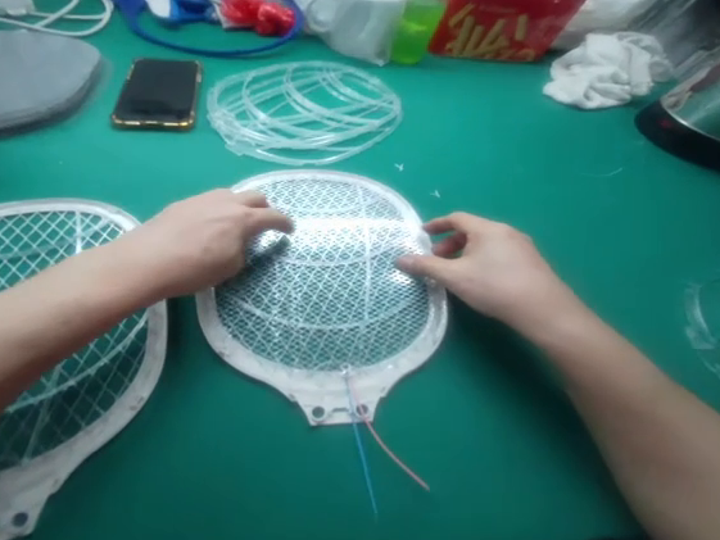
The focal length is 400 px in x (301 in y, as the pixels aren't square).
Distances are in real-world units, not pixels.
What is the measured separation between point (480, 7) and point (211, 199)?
520 mm

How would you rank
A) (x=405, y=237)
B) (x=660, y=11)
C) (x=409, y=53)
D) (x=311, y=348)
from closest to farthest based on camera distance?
(x=311, y=348) < (x=405, y=237) < (x=409, y=53) < (x=660, y=11)

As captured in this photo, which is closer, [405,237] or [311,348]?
[311,348]

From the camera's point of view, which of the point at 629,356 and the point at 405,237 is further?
the point at 405,237

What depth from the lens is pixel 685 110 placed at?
48.2cm

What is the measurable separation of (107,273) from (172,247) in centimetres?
3.4

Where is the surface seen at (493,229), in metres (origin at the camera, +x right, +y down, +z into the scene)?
(0.084, -0.035, 0.270)

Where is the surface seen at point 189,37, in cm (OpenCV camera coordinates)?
(-22.0, -39.3, 42.6)

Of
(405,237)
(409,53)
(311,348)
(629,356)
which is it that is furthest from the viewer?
(409,53)

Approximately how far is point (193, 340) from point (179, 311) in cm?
2.6

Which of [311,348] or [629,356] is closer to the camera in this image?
[629,356]

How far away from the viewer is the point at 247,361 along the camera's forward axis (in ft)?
0.868

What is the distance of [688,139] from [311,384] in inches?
21.83

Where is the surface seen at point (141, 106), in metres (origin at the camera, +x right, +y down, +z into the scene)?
(-0.491, -0.476, 0.775)

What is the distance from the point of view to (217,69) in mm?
389

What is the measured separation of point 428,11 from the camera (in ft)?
1.426

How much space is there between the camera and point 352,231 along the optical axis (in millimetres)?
332

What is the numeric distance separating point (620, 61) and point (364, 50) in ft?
1.165

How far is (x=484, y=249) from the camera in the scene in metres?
0.265

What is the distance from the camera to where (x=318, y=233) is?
32.3 centimetres

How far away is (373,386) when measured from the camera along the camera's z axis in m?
0.275

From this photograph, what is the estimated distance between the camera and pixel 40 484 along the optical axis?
21.5 centimetres

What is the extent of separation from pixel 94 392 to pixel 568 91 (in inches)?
25.31
